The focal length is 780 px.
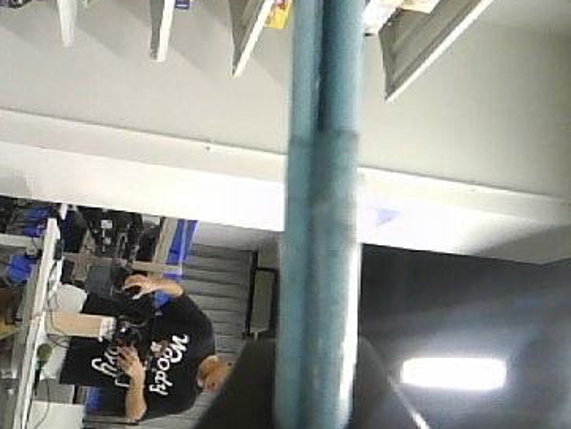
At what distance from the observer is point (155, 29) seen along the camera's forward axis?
2707 mm

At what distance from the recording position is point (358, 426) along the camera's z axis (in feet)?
0.30

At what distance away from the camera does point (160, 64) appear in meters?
2.89

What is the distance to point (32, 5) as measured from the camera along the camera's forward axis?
9.265 ft

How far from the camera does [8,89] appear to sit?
2746 millimetres

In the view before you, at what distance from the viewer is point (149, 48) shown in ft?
9.44

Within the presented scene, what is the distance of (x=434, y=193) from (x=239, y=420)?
118.46 inches

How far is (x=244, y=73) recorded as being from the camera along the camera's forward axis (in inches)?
116.26

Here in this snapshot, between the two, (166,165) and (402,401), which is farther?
(166,165)

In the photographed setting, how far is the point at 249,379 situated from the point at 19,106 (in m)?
2.82

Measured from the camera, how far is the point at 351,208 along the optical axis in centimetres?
9.5

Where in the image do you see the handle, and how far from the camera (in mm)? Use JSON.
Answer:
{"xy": [323, 91], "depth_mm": 91}

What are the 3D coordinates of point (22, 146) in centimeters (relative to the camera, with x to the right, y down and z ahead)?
(-90.6, -23.6, 274.0)

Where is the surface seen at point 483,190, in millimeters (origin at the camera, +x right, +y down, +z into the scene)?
(783, -94, 3077)

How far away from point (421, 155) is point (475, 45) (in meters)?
0.56

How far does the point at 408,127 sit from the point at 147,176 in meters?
1.02

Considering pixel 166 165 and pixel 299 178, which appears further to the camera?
pixel 166 165
